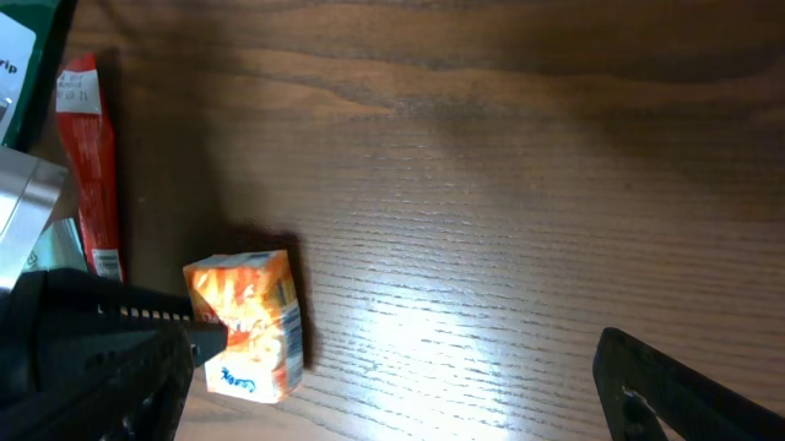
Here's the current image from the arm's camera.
With respect to the gripper tips, the lateral displacement of the orange box at 241,283 is 73 mm to the left.
From the hand's current position, the red packet at 82,118 is to the left.
Along the camera's viewing axis, the orange box at 241,283 is 194 mm out.
The tool-frame vertical offset from the gripper line to the red packet at 82,118 comes out to 29 mm up.
Counting only the direction the gripper points, the red packet at 82,118 is ahead of the jaw tips by 160 mm.
